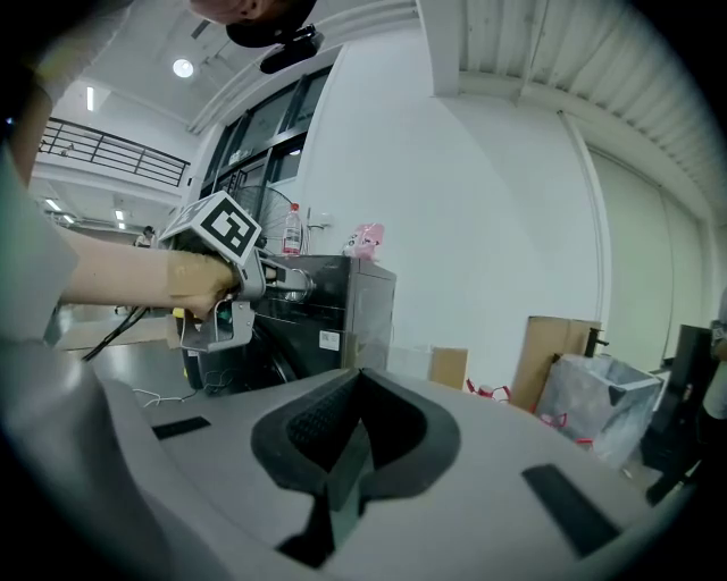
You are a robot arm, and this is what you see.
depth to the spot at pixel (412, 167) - 95.5cm
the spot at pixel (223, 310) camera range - 15.1cm
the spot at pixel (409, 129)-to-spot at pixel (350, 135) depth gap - 15.2cm
